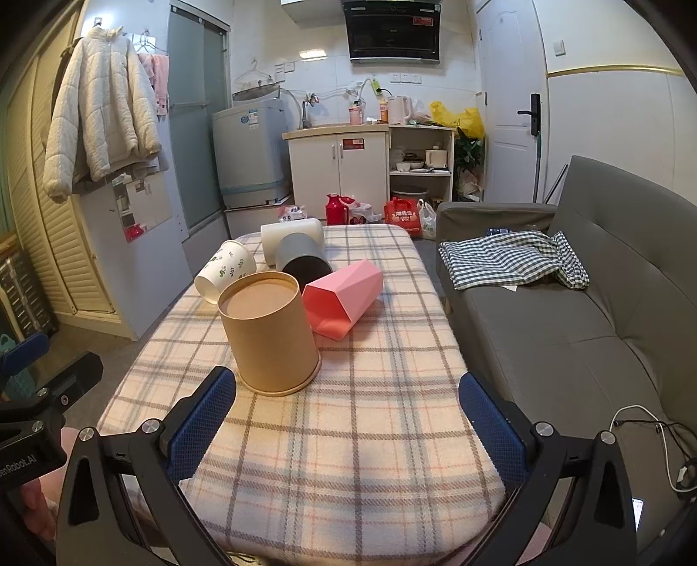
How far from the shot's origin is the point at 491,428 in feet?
0.244

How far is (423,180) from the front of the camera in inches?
76.21

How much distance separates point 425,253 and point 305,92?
167.2cm

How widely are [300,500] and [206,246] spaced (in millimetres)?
1932

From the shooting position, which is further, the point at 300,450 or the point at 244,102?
the point at 244,102

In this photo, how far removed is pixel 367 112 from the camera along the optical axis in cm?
184.9

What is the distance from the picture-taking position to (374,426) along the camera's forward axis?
0.201 metres

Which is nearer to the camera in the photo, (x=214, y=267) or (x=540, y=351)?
(x=214, y=267)

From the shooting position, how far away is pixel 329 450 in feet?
0.602

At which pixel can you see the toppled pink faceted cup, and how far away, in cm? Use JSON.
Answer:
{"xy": [342, 300], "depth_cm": 26.4}

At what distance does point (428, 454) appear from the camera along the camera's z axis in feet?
0.568

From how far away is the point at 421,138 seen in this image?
5.856 feet

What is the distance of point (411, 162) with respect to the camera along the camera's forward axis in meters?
1.885

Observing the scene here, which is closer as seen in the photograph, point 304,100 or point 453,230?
point 453,230

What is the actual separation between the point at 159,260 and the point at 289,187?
1.155m

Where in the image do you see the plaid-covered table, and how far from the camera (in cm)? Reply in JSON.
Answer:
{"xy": [348, 427], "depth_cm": 20.1}

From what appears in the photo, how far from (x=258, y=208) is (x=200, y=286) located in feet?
5.636

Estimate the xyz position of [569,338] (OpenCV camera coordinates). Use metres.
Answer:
(0.554, 0.117, 0.498)

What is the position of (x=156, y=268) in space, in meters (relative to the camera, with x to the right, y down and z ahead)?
(-1.057, -0.129, 1.200)
